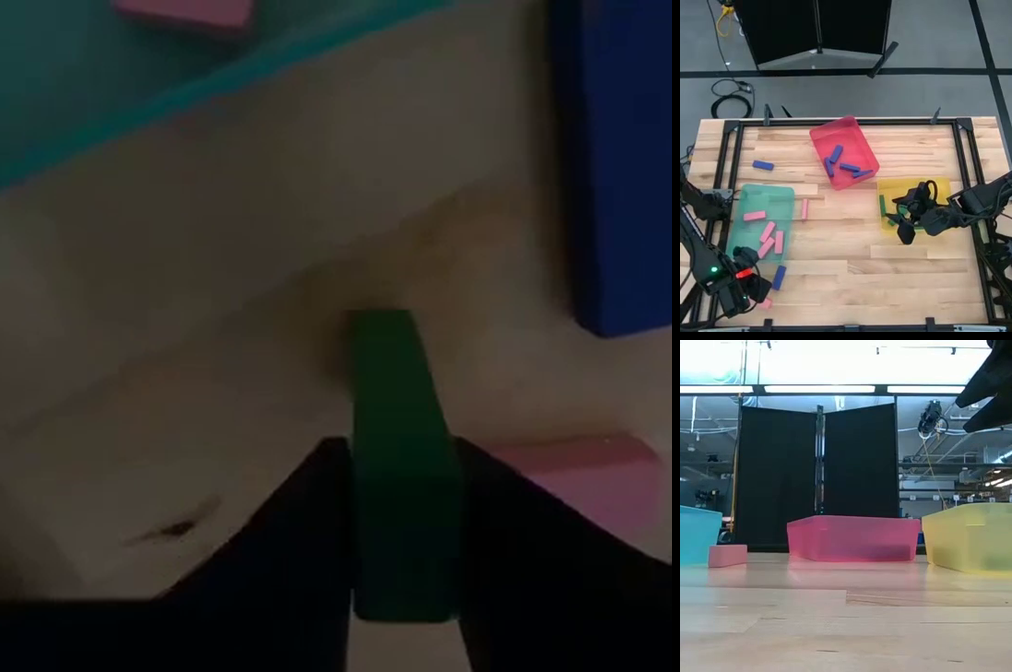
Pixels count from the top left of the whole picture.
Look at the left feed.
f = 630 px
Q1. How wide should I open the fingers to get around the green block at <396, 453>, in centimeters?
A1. 1.5 centimeters

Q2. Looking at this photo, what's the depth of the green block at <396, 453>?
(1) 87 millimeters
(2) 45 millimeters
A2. 1

